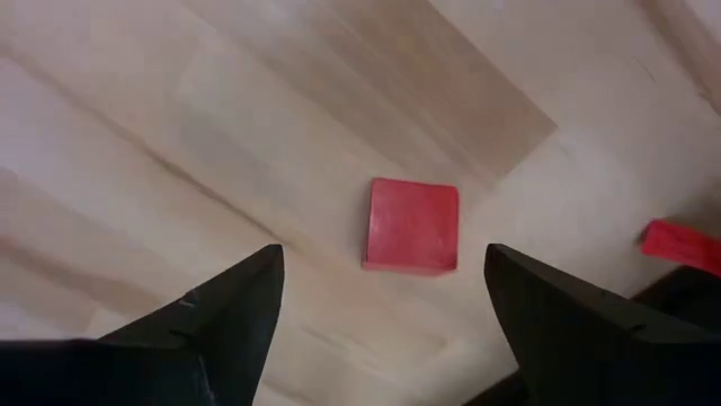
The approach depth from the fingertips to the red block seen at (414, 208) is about 1.8 cm.
